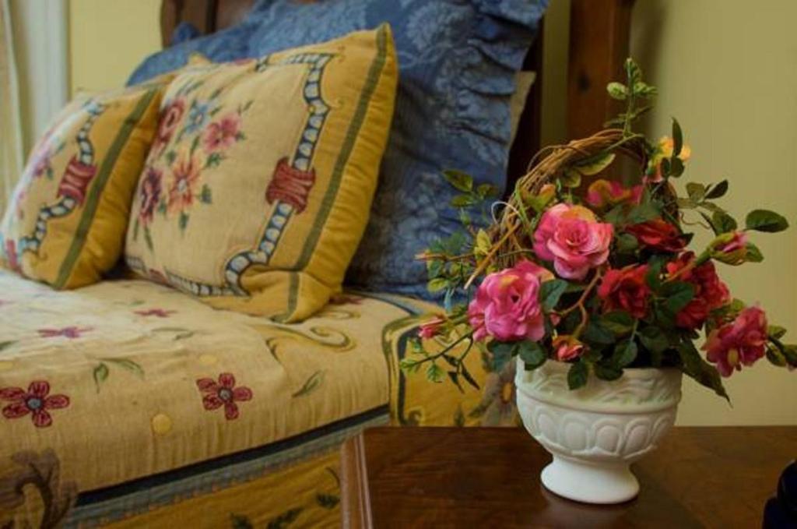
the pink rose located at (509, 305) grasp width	8.3 centimeters
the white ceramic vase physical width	13.5 centimeters
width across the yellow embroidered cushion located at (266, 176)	51.4 centimeters
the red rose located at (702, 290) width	6.5 centimeters
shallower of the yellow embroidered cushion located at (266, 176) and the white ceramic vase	the white ceramic vase
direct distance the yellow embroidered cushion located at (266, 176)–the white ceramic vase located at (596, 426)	85.5 centimeters
